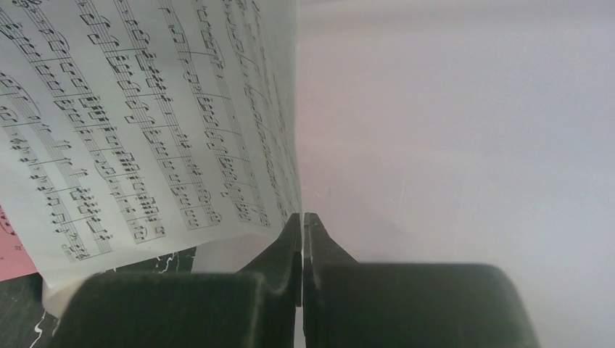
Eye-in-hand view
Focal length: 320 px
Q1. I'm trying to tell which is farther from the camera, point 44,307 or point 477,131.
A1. point 477,131

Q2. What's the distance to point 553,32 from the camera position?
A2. 0.29 meters

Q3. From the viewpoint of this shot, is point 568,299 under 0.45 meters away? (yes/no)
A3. yes

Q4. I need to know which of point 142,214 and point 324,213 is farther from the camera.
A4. point 324,213

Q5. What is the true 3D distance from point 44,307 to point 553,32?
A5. 0.50 meters

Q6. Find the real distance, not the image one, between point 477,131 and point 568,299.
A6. 0.16 meters

